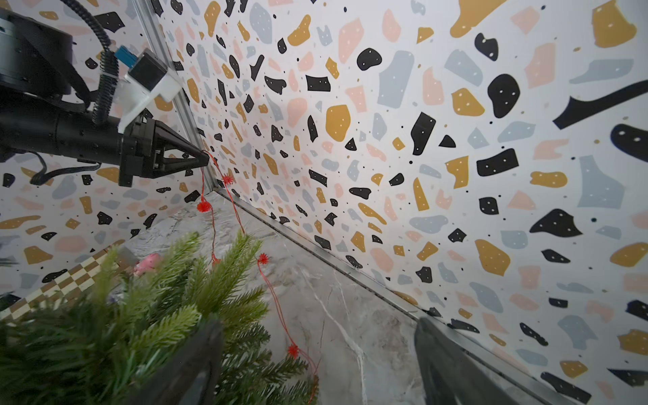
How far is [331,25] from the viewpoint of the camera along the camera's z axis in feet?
1.115

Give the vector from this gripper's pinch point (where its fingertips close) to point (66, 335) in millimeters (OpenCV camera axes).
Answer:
(-160, 29, 48)

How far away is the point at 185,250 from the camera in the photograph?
0.180m

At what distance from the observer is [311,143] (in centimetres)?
47.9

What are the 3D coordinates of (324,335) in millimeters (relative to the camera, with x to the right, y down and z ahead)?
(12, 248, 450)

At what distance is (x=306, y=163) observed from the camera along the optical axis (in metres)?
0.522

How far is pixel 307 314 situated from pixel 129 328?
36.5 cm

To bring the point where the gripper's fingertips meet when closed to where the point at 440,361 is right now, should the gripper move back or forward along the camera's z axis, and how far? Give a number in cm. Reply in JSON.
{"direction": "back", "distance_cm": 2.0}

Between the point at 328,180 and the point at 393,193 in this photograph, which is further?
the point at 328,180

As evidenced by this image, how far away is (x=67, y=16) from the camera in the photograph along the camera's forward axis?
51.0 centimetres

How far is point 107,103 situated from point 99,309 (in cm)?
21.1

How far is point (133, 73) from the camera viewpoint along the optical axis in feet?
0.831

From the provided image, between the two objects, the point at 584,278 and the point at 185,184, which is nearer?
the point at 584,278

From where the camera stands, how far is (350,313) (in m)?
0.479

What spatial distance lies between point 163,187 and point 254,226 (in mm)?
365

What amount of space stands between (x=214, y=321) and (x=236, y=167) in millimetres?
700

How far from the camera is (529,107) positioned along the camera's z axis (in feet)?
0.814

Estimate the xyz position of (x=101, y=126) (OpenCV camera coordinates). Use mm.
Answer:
(-251, -80, 262)

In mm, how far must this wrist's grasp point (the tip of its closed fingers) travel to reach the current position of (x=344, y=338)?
405

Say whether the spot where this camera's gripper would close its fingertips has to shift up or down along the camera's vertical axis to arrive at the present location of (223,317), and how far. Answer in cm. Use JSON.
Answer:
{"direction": "down", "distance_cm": 5.5}

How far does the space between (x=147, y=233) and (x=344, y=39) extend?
74.0 cm

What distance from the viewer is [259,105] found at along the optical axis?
52.5 cm

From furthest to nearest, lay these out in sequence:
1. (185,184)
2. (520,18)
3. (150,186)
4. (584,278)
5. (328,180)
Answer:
1. (185,184)
2. (150,186)
3. (328,180)
4. (584,278)
5. (520,18)

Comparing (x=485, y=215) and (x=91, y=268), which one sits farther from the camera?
(x=91, y=268)

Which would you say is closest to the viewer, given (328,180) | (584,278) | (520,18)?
(520,18)

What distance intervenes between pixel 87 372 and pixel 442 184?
0.411 meters

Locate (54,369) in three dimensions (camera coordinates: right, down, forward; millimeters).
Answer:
(-157, 93, 134)
